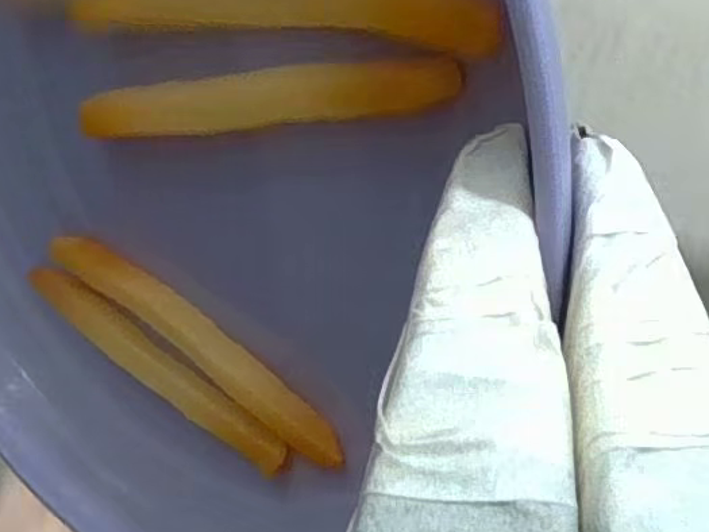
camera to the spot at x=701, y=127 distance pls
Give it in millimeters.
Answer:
291
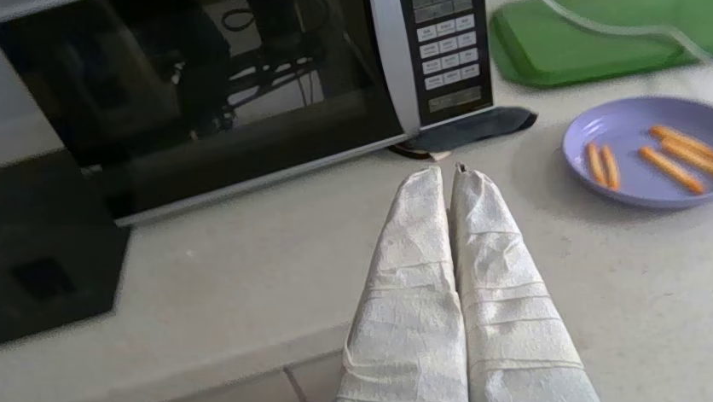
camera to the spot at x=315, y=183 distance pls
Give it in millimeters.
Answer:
693
